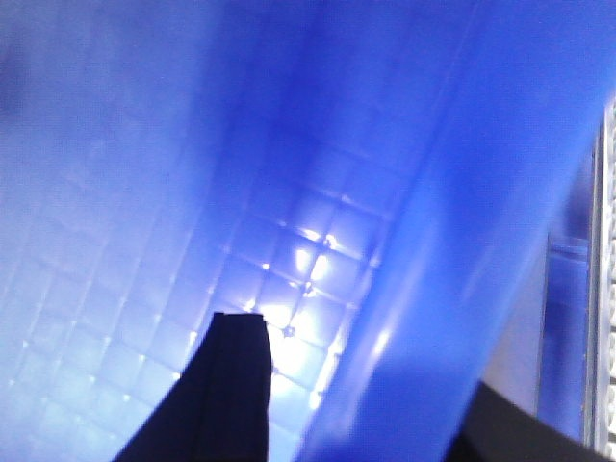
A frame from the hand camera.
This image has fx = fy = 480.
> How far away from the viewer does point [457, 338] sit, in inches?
2.9
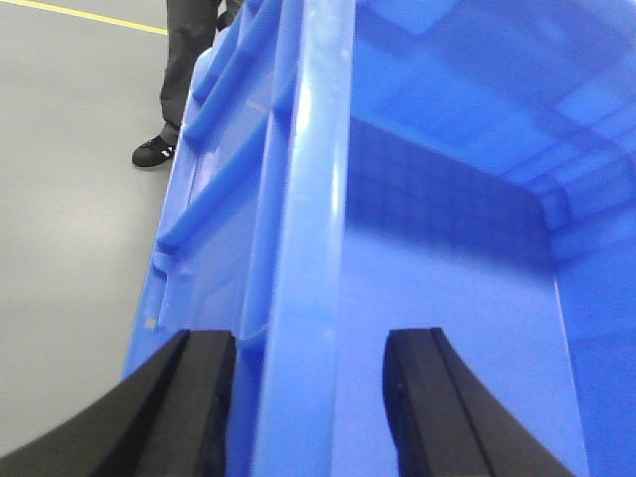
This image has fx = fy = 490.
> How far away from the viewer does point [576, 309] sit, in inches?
14.3
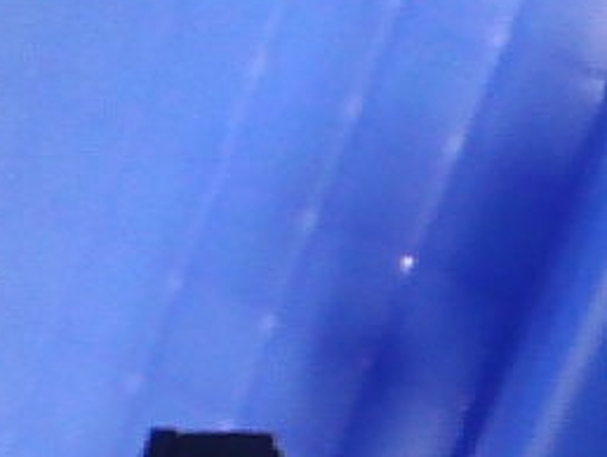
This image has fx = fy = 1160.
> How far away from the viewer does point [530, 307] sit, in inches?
6.8
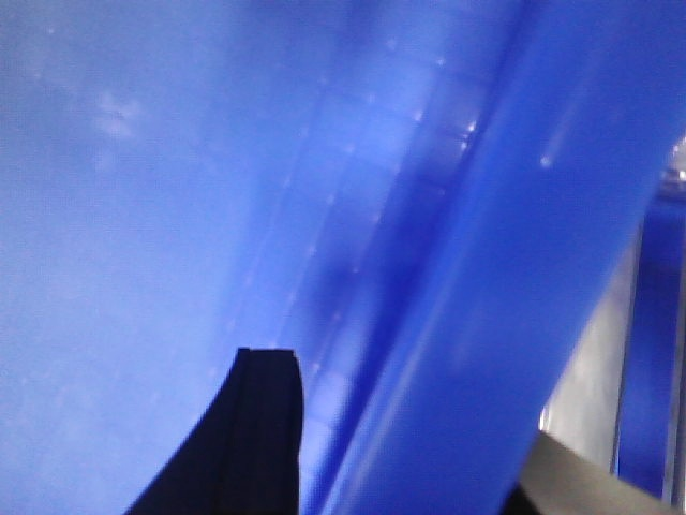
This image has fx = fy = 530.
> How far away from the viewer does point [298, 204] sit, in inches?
8.8
